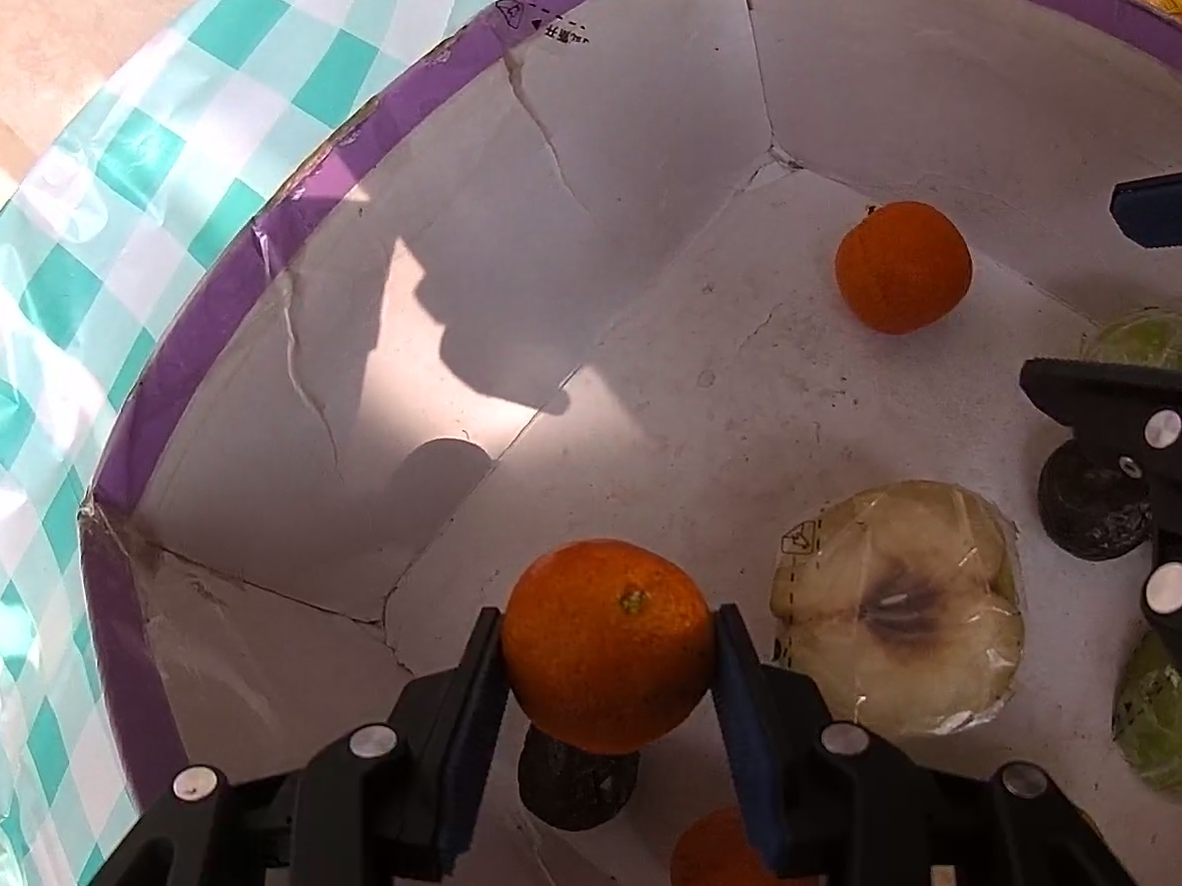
In a Cartesian frame with y pointing up over the image, would subtracting the y of the dark fruit at (572,788) from the y of the orange at (606,630) give a negative or positive number? Answer: positive
After a quarter turn clockwise of the image, which of the dark fruit at (572,788) or the orange at (606,630) lies closer to the left edge? Answer: the dark fruit
